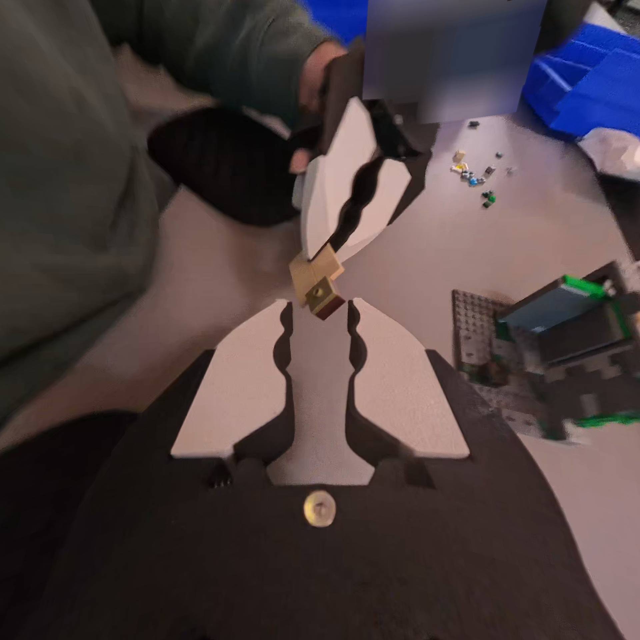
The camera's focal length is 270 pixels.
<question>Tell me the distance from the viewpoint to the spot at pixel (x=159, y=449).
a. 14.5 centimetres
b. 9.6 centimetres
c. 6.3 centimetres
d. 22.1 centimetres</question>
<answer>c</answer>
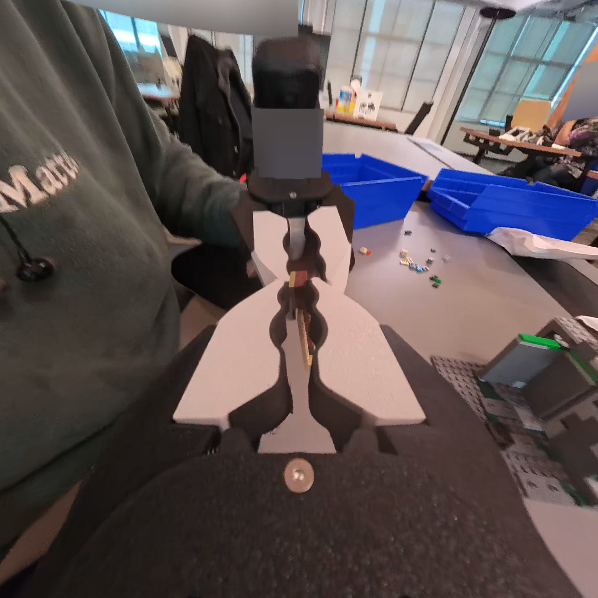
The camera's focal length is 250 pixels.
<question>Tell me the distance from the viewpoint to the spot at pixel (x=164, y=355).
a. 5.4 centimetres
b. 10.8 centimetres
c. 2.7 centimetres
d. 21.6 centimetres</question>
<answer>d</answer>
